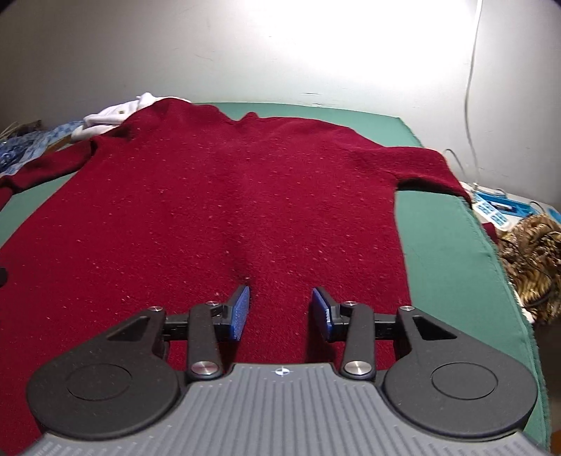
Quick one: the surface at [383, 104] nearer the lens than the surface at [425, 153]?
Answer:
Nope
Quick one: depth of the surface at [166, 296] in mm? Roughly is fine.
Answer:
Roughly 152 millimetres
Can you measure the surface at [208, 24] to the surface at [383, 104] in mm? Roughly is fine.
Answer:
Roughly 448 millimetres
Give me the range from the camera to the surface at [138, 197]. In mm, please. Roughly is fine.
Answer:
Roughly 232 millimetres
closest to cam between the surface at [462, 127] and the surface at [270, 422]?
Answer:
The surface at [270, 422]
